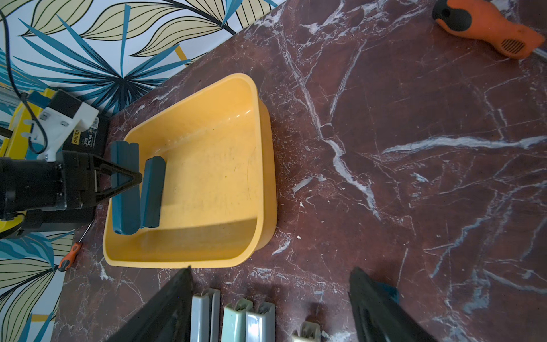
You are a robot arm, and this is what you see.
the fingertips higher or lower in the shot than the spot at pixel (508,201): Lower.
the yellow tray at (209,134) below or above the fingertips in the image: Above.
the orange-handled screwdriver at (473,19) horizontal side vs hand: Right.
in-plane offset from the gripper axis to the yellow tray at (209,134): Left 4.8 inches; down 1.1 inches.
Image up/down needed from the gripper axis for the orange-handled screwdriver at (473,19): Up.
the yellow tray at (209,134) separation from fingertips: 13.2 inches.
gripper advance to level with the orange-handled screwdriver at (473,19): 7.0 inches.
